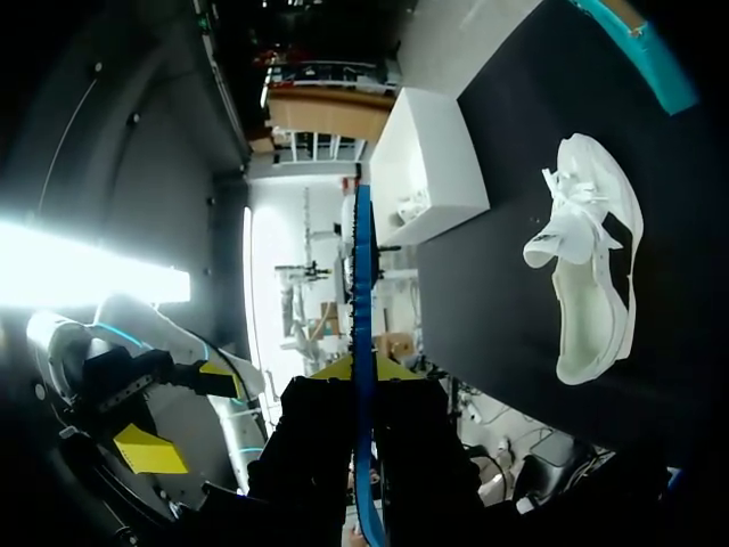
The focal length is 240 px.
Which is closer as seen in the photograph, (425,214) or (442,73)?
(425,214)

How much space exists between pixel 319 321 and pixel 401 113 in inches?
159.24

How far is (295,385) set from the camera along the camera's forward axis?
0.065 m

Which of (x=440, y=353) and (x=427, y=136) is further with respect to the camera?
(x=440, y=353)

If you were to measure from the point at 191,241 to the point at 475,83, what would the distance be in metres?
4.388

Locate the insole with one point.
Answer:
(361,284)

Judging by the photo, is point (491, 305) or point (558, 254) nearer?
point (558, 254)

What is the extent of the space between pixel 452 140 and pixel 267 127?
14.926ft

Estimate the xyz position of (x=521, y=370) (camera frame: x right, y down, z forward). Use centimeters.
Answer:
(28.9, 19.0, 34.9)

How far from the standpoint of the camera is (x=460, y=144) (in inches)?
17.01

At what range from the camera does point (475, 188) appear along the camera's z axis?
0.424 meters

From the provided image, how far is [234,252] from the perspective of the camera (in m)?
4.320

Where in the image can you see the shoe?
(594,275)

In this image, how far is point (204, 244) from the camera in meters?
3.814

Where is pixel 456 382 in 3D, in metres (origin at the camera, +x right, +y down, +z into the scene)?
(0.760, 0.954, 1.752)

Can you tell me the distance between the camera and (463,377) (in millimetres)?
545

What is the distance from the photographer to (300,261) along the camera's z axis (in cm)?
445.2

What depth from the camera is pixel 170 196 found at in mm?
2591

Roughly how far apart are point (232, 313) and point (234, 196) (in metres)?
2.422
